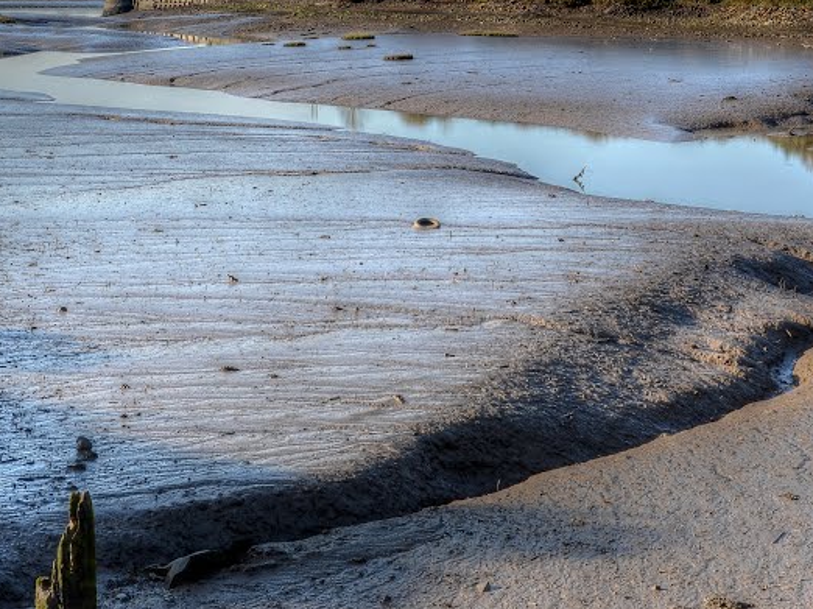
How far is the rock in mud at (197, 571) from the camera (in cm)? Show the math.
Edges: (165, 577), (229, 556)
Real size ~ 26.8 cm
Size in pixels = sqrt((229 - 165)**2 + (577 - 556)**2) = 67 px
Focal length ~ 1350 px
Depth = focal length * real size / size in pixels = 1350 * 26.8 / 67 = 540.0 cm
